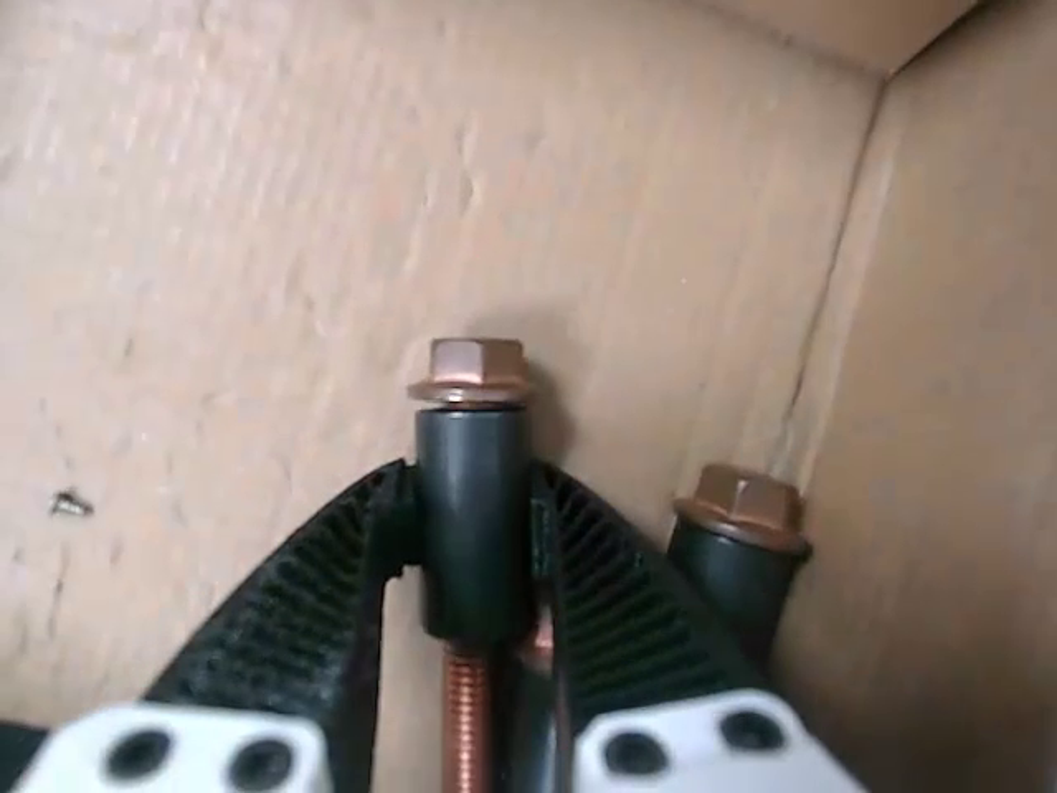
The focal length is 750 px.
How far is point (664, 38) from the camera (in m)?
0.125
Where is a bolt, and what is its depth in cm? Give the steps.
Position in the image: (744, 504)
Opposite edges: (737, 538), (756, 472)
Size in the image = sqrt((756 - 737)^2 + (538 - 472)^2) = 69 px
True size ≈ 1.1 cm
Distance from the camera = focal length * true size / size in the image = 750 * 1.1 / 69 = 12.0 cm
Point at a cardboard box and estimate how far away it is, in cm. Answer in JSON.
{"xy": [757, 255], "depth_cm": 12.7}
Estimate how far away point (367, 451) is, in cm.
12.7
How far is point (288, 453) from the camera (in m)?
0.127
